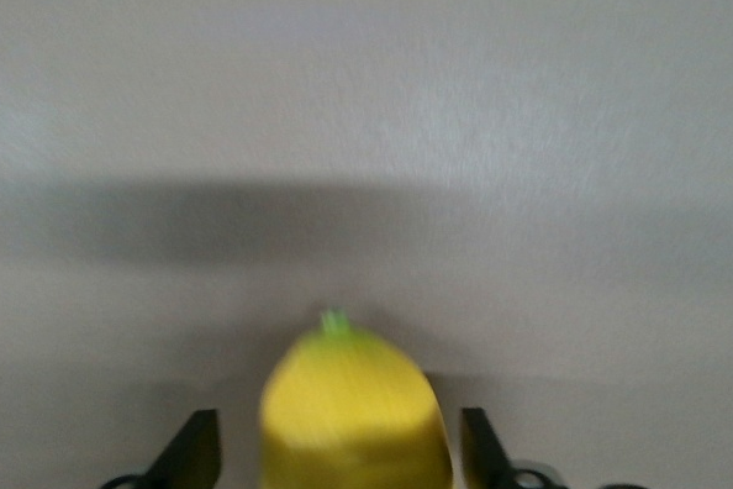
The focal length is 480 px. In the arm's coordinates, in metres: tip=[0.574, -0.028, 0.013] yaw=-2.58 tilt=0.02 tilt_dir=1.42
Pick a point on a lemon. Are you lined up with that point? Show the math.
Lemon: pixel (354, 442)
Spot straight below the gripper: (340, 421)
Offset right in the picture ≈ 0.006 m
Offset up in the picture ≈ 0.014 m, after correcting for the viewing angle (in raw pixels, the point is below the landing spot)
Picture right, in the arm's axes = (cos(yaw), sin(yaw)) = (cos(-2.58), sin(-2.58)) = (-0.846, -0.533)
Picture up, in the arm's axes = (-sin(yaw), cos(yaw)) = (0.533, -0.846)
Move = offset right · picture right + offset up · picture up = 0.006 · (-0.846, -0.533) + 0.014 · (0.533, -0.846) = (0.002, -0.015) m
Goal = tip + move = (0.574, -0.028) + (0.002, -0.015) = (0.576, -0.043) m
Distance to move = √(0.002² + (-0.015)²) = 0.015 m
Lined up (within 0.02 m)? 0.015 < 0.02, so yes
